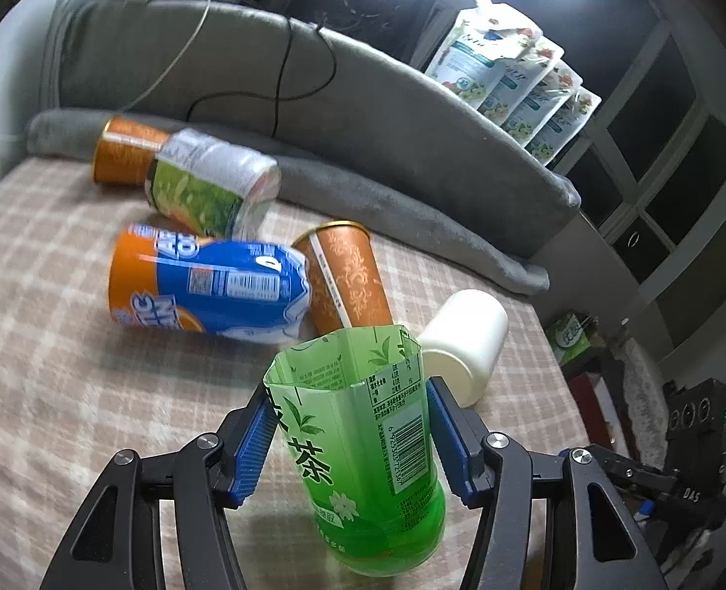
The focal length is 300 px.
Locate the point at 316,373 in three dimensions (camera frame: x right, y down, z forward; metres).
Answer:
(-0.019, 0.031, 0.116)

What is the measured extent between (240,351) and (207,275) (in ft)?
0.22

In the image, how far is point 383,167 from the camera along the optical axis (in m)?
0.35

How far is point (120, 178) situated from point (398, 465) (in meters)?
0.31

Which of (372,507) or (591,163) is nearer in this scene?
(372,507)

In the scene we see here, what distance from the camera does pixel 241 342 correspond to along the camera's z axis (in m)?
0.20

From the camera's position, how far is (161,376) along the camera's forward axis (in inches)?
5.95

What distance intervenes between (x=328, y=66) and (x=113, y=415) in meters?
0.35

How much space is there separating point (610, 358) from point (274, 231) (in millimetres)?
1110

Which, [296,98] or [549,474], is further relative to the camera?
[296,98]

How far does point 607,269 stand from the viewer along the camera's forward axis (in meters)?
0.55

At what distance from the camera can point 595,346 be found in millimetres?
661

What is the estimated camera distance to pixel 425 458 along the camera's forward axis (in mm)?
99

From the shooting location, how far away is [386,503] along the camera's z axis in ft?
0.30

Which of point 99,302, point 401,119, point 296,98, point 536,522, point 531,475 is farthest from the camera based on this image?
point 401,119

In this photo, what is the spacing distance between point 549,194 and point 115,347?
55.7 cm

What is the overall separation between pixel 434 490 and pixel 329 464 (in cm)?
5.4

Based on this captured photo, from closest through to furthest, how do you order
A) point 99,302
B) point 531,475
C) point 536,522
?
point 531,475 < point 99,302 < point 536,522

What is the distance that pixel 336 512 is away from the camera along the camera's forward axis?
9.4cm

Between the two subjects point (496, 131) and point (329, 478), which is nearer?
point (329, 478)

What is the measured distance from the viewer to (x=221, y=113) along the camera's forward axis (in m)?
0.27

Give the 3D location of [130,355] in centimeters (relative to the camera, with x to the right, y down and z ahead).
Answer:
(-14.6, 3.7, 14.6)

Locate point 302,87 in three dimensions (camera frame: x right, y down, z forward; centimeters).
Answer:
(-6.3, -22.4, 26.4)
